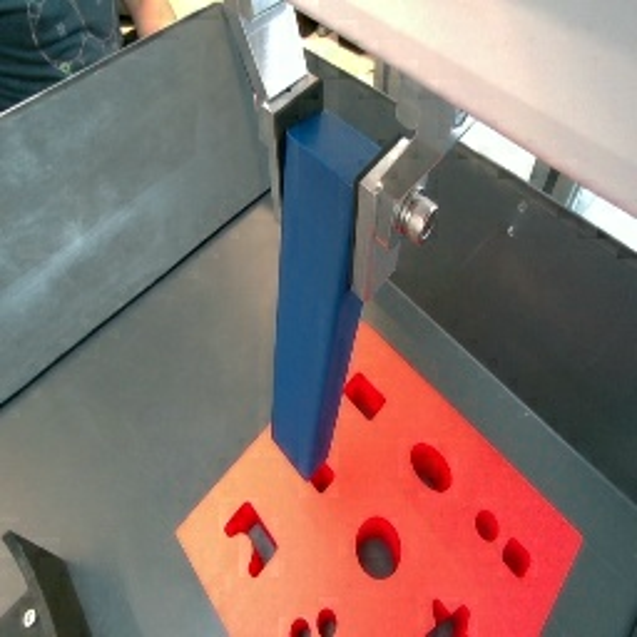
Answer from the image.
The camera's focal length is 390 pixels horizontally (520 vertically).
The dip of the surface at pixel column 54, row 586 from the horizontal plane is 89°.
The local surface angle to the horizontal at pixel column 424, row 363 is 0°.
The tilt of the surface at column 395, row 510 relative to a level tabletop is 1°.
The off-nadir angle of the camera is 37°.
